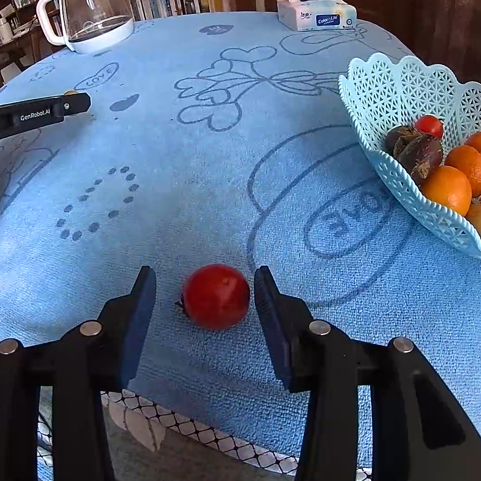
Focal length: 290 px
- the lattice basket vs the red tomato nearer: red tomato
- the red tomato at x=216, y=296 / the lattice basket at x=434, y=98 distance (metres): 0.264
- depth of the blue tablecloth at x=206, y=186 (metres): 0.191
